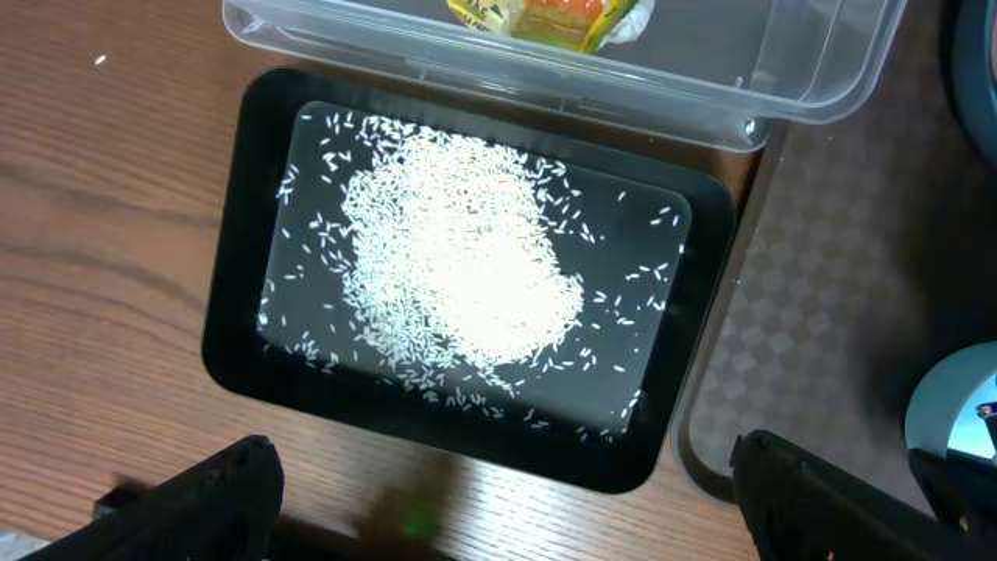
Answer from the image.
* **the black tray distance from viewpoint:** 31 centimeters
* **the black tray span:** 28 centimeters
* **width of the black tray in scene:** 20 centimeters
